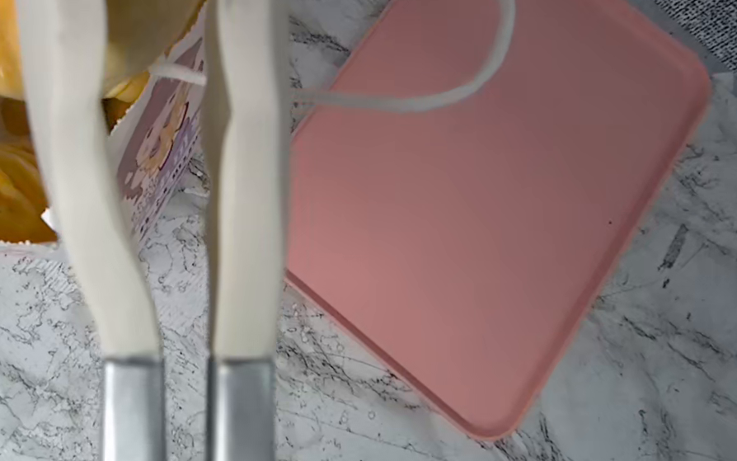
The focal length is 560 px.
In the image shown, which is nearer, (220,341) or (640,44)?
(220,341)

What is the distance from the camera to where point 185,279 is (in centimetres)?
42.2

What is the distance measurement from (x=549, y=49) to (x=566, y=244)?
16.4cm

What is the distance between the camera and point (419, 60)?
1.716 ft

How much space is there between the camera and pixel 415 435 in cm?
47.1

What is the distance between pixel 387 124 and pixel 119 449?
0.461 meters

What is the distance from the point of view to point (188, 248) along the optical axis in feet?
1.398

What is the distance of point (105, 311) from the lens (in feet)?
0.192

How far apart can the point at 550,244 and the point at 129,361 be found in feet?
1.662

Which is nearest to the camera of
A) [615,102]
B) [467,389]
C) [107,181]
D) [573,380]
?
[107,181]

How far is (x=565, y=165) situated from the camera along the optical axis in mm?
554

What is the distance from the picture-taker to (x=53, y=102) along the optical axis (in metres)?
0.058

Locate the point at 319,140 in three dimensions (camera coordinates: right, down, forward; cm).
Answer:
(-4.4, -7.1, 47.7)

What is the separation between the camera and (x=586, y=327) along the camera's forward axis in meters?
0.540

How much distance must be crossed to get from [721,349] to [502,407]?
0.201 m

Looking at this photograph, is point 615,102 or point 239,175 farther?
point 615,102

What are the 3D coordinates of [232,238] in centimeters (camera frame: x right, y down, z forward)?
(-1.6, 0.1, 6.5)

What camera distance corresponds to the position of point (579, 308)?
534 millimetres

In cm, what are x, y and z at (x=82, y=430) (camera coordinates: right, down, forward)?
(-21.2, 14.3, 37.5)

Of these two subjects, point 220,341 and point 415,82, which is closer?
point 220,341

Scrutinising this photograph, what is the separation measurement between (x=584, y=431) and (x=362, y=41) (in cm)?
35.0

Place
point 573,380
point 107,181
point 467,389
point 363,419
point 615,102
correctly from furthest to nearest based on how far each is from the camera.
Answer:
point 615,102
point 573,380
point 467,389
point 363,419
point 107,181

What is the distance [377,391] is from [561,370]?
0.512ft
